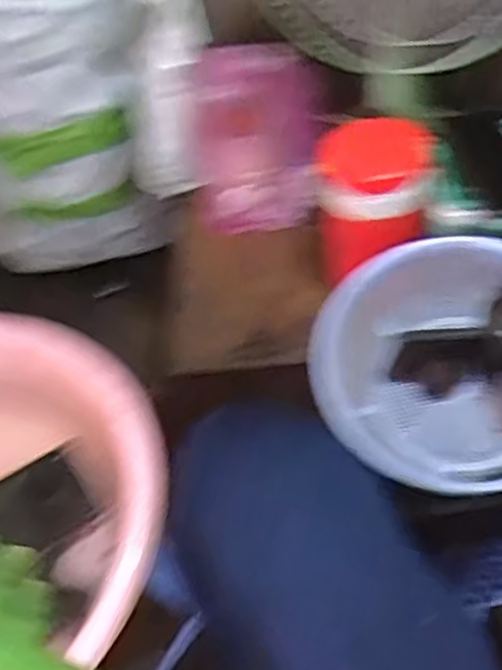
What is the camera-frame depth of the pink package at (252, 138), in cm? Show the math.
Edges: (261, 43), (261, 231)
Actual size across the line of sight ≈ 24.9 cm
Size in pixels = 231 − 43 = 188 px
Focal length ≈ 710 px
Depth = focal length × actual size / size in pixels = 710 × 24.9 / 188 = 94.0 cm
